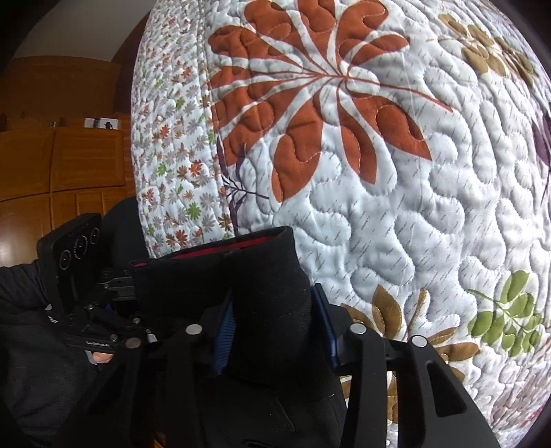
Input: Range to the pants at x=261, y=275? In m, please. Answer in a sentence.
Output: The pants at x=261, y=275 sits 0.093 m from the camera.
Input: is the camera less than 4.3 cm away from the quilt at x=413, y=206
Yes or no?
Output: No.
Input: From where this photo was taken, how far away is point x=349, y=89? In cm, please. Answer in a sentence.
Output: The depth of point x=349, y=89 is 8.9 cm.
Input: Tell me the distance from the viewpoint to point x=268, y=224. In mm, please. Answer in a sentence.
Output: The camera sees point x=268, y=224 at a depth of 131 mm.
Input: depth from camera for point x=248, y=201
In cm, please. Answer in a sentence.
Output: Measured from the camera, point x=248, y=201 is 13.7 cm away.
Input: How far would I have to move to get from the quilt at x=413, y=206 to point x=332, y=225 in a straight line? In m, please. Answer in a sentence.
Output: Measured point to point, the quilt at x=413, y=206 and point x=332, y=225 are 0.045 m apart.
